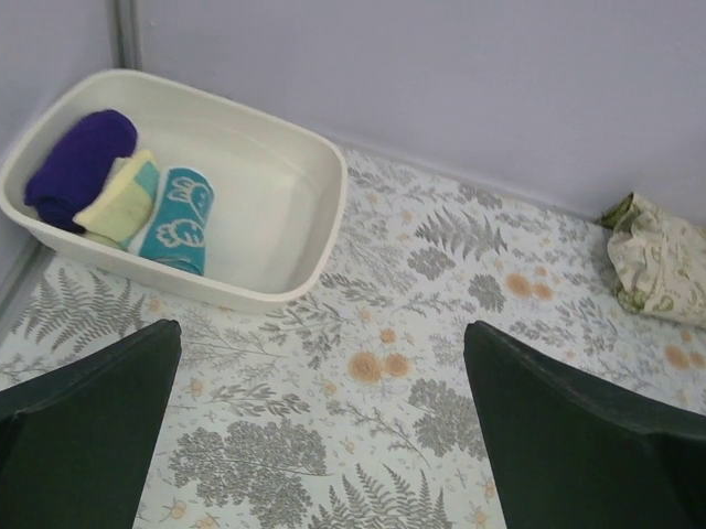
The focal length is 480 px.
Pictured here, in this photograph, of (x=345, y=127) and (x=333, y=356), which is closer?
(x=333, y=356)

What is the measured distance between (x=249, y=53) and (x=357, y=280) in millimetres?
362

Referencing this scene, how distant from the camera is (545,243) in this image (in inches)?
30.90

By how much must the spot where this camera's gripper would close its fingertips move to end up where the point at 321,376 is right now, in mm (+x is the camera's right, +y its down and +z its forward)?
(-26, 107, 391)

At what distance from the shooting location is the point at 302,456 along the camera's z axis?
1.589 feet

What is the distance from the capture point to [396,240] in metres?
0.690

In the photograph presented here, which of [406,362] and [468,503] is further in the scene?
[406,362]

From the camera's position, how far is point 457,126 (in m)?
0.743

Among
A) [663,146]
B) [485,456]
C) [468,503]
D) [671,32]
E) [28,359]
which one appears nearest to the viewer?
[28,359]

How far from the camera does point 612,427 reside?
0.075 m

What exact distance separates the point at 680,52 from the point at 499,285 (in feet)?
1.219

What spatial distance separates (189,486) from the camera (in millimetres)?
437

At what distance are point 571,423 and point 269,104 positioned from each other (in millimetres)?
732

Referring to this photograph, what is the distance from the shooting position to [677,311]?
0.715 meters

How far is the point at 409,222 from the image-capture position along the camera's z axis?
2.359ft

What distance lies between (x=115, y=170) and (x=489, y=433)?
54.5 cm

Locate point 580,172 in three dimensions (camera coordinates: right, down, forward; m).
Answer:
(0.373, -0.151, 0.796)

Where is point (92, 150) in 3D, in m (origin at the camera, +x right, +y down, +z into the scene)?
(-0.301, -0.132, 0.530)

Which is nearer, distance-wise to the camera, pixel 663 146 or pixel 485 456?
pixel 485 456

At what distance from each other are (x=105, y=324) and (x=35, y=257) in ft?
0.413

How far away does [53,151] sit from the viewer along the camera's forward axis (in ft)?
1.682

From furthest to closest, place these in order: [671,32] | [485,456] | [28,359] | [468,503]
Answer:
[671,32], [485,456], [468,503], [28,359]

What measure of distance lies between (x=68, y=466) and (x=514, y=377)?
0.095m

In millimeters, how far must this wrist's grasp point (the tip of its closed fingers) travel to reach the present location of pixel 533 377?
67

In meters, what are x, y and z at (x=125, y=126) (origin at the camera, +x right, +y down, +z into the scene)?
(-0.287, -0.175, 0.583)

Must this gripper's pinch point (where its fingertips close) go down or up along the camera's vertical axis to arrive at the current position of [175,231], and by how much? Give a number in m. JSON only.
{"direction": "up", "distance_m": 0.056}

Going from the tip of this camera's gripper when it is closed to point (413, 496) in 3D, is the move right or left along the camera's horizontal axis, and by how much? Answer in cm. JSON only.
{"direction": "right", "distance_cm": 7.3}
